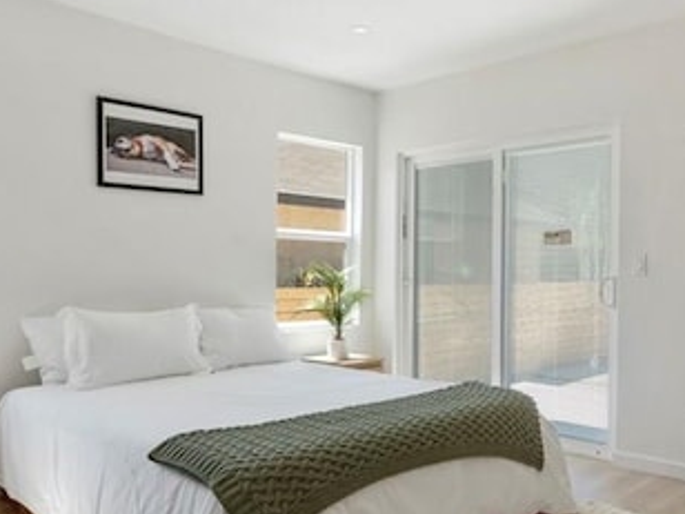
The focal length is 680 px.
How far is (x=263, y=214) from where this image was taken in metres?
4.55

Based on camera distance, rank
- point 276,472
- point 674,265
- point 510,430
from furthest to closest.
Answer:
point 674,265 > point 510,430 > point 276,472

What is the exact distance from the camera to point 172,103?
4.17 meters

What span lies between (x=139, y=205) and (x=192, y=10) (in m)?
1.09

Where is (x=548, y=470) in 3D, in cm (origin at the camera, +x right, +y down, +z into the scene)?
(88, 91, 275)

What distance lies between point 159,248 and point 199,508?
2408 millimetres

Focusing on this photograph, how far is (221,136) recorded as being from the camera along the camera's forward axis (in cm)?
437

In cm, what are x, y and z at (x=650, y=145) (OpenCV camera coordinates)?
(169, -61, 353)

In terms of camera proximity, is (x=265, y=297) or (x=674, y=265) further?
(x=265, y=297)

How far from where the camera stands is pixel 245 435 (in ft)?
7.17

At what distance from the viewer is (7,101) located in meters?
3.61

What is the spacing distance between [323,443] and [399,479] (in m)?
0.31

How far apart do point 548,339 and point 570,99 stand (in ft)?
4.86

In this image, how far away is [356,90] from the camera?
509 cm

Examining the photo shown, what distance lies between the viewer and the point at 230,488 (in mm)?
1824

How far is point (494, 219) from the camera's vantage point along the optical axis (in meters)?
4.41

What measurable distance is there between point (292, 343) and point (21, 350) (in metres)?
1.63

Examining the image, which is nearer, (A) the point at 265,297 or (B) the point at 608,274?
(B) the point at 608,274

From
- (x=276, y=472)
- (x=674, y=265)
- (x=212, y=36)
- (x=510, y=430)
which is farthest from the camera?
(x=212, y=36)

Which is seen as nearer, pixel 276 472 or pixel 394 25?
pixel 276 472

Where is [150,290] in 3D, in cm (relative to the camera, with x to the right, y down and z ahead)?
(-105, 20, 406)

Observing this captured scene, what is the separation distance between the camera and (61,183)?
3.77m

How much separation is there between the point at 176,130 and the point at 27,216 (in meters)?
0.94
